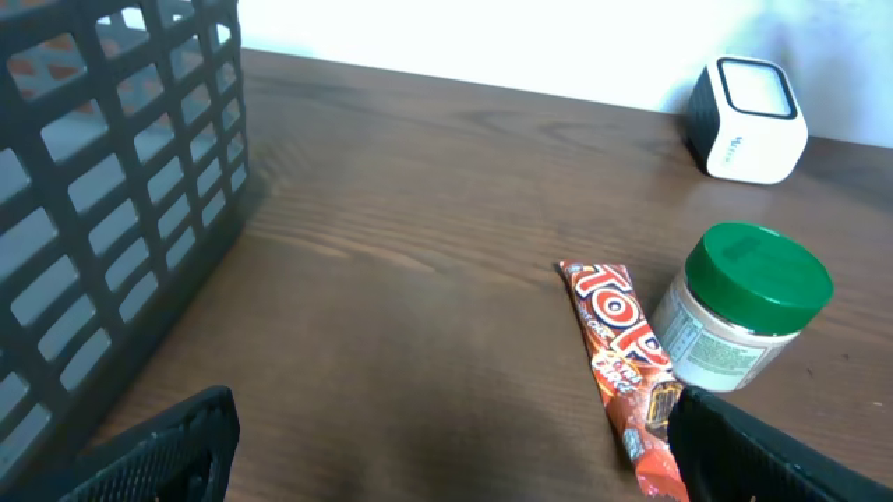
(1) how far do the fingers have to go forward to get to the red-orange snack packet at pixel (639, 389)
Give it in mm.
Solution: 116 millimeters more.
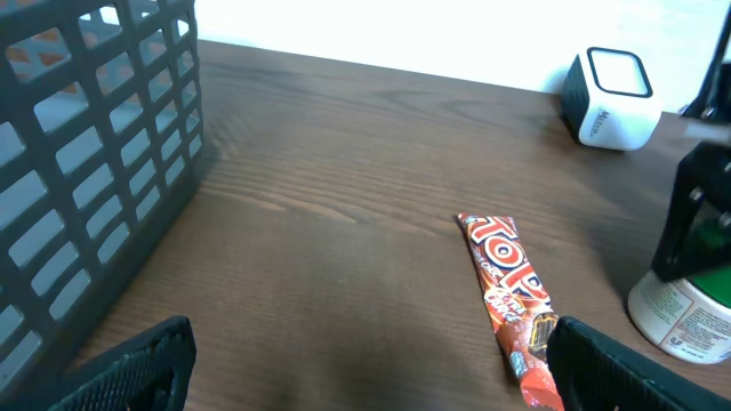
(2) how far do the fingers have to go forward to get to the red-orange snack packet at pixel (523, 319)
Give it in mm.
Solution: 116 millimeters more.
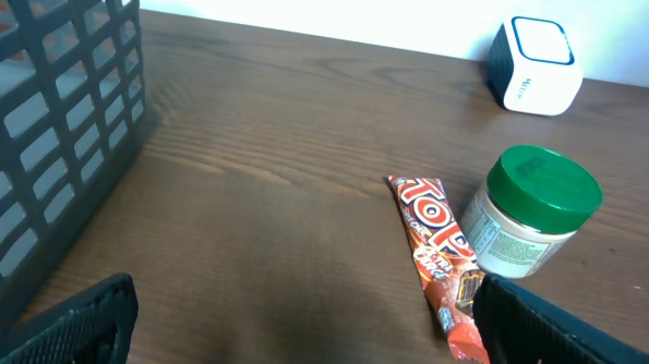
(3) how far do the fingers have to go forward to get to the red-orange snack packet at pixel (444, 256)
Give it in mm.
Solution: 134 millimeters more.
